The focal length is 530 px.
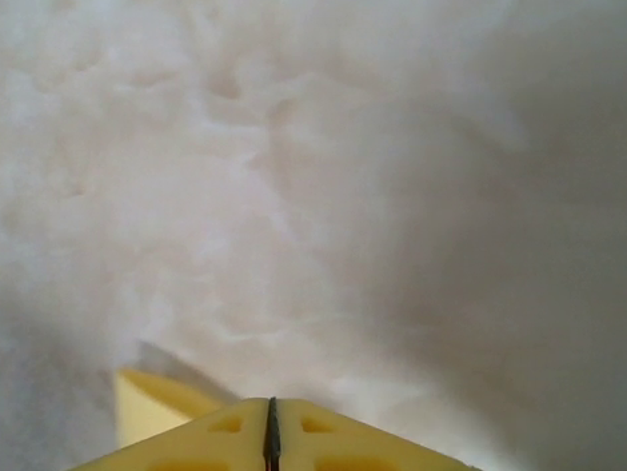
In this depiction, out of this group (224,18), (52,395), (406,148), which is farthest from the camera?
(52,395)

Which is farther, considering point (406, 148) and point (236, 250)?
point (236, 250)

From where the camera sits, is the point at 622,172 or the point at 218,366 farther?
the point at 218,366

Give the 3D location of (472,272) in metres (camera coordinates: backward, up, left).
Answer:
(-0.097, -0.007, -0.029)

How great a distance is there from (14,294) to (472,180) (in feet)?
0.728

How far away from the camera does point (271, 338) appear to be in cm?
13.1

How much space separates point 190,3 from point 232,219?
0.061m

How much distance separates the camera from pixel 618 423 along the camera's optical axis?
0.279 feet

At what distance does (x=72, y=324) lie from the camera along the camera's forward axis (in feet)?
0.654

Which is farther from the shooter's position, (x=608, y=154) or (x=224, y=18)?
(x=224, y=18)

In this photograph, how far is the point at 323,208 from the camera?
4.62 inches

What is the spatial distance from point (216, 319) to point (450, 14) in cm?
9.4

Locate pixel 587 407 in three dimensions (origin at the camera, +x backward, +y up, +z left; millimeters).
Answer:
(-88, -28, -44)

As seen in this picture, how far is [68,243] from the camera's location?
0.196 meters

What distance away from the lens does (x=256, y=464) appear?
6.8cm

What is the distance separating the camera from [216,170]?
0.454 feet

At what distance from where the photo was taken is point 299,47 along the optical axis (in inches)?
4.62

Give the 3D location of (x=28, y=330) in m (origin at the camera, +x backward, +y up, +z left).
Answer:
(-0.228, -0.043, 0.129)

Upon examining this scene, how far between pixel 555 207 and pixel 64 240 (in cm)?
17.5

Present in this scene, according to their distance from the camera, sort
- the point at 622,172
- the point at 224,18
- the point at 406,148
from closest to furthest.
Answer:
the point at 622,172, the point at 406,148, the point at 224,18

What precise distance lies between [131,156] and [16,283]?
11.6cm

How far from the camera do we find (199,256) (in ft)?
0.479
